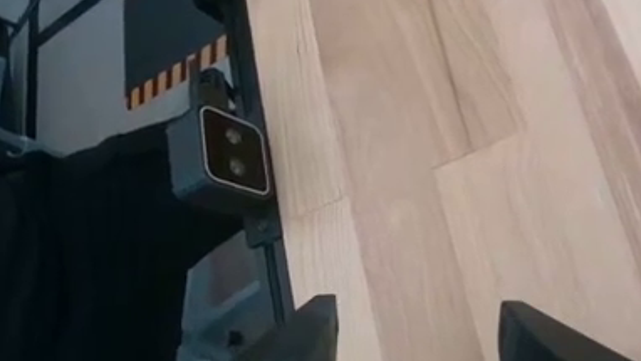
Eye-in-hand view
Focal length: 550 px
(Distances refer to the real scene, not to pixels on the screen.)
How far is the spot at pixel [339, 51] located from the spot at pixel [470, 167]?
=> Around 107 mm.
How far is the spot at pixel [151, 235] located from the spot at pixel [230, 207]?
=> Around 478 mm.
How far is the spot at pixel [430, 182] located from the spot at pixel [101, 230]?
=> Around 566 mm.
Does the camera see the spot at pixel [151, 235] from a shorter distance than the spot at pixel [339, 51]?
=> Nope.
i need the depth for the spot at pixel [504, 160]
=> Around 237 mm.
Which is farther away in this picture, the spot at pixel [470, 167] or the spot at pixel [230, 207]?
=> The spot at pixel [230, 207].
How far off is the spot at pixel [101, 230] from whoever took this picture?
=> Around 712 mm.
